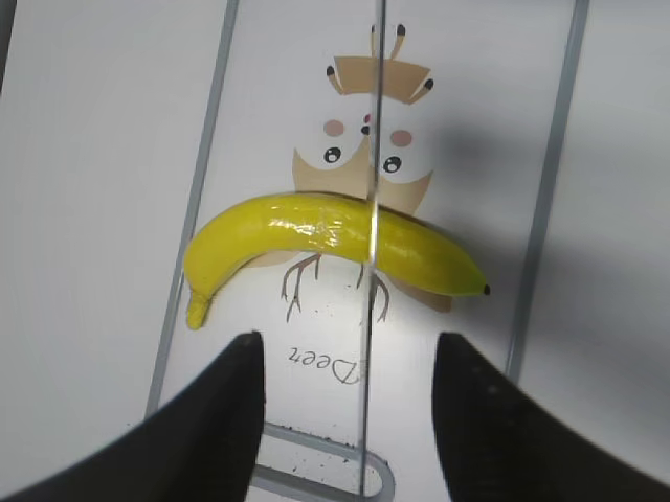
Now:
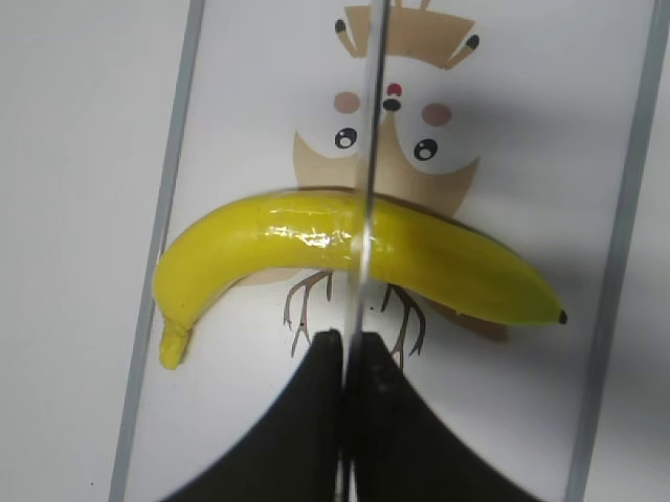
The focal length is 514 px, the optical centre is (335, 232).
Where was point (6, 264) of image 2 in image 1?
[68, 247]
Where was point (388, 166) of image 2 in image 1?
[364, 177]
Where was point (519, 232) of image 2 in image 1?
[462, 228]
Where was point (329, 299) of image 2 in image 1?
[316, 278]
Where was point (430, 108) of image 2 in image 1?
[397, 133]
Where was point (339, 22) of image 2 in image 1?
[330, 68]
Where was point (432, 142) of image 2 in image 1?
[397, 159]
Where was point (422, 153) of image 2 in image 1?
[390, 167]
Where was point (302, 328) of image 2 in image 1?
[295, 300]
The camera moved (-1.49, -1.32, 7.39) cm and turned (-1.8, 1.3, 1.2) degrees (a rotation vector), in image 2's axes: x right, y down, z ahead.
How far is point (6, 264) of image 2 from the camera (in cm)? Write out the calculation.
Match in image 1: (68, 247)
Lens distortion: small
With the camera's turn undone = (68, 247) rotated by (1.8, -1.3, -1.2) degrees = (53, 237)
Disparity in x = 53 - 6 = 47 px
Pixels from centre = 53 - 335 = -282 px
Depth = (focal length × move right - pixels from centre × move ahead) / disparity = (514 × (-1.49) - (-282) × 7.39) / 47 = (-765.86 - (-2083.98)) / 47 = 1318.12 / 47 = 28.0 cm
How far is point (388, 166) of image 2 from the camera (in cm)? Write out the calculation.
Match in image 1: (364, 177)
Lens distortion: small
With the camera's turn undone = (364, 177) rotated by (1.8, -1.3, -1.2) degrees = (351, 160)
Disparity in x = 351 - 388 = -37 px
Pixels from centre = 351 - 335 = 16 px
Depth = (focal length × move right - pixels from centre × move ahead) / disparity = (514 × (-1.49) - 16 × 7.39) / (-37) = (-765.86 - 118.24) / (-37) = -884.1 / (-37) = 23.9 cm
